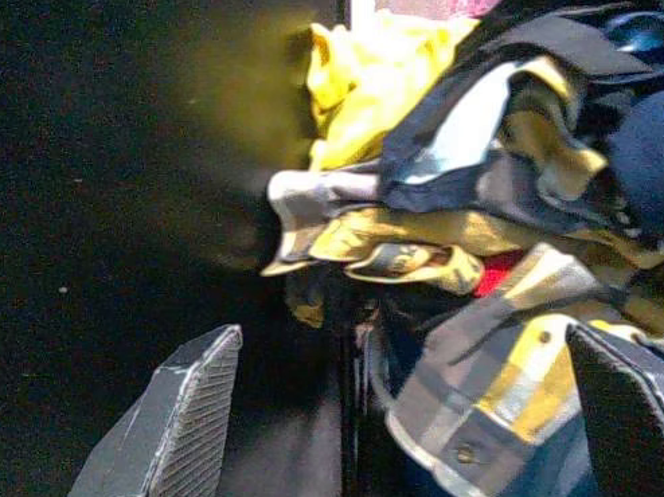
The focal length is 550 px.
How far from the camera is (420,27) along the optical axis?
0.524 meters

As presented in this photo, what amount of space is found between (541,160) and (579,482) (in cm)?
33.3

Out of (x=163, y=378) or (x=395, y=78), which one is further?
(x=395, y=78)

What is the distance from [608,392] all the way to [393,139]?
31.3cm

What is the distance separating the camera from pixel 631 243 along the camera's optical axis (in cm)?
32.3

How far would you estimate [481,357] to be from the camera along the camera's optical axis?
12.74 inches

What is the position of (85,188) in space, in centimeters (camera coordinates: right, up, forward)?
(-11.2, 2.7, 25.3)

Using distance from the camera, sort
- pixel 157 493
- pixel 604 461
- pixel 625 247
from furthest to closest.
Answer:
pixel 625 247 > pixel 604 461 > pixel 157 493

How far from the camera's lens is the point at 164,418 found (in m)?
0.078

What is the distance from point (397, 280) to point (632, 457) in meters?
0.261

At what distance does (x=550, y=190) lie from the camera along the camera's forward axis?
33.2cm

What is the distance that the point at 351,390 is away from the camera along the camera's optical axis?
676 mm

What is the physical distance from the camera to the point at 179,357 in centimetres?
9.6

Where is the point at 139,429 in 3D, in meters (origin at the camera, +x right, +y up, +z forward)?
(-0.027, -0.025, 0.076)

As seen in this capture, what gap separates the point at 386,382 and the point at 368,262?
7.03 inches

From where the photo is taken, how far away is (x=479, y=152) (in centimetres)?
32.1

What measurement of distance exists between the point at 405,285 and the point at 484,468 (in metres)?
0.117

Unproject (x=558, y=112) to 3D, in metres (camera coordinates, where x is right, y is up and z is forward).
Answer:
(0.119, 0.072, 0.295)

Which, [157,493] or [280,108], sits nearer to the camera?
[157,493]

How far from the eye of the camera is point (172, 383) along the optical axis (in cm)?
8.6

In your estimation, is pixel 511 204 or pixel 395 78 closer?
pixel 511 204

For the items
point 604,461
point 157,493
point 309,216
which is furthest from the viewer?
point 309,216

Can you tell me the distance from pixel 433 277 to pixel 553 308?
7.5cm
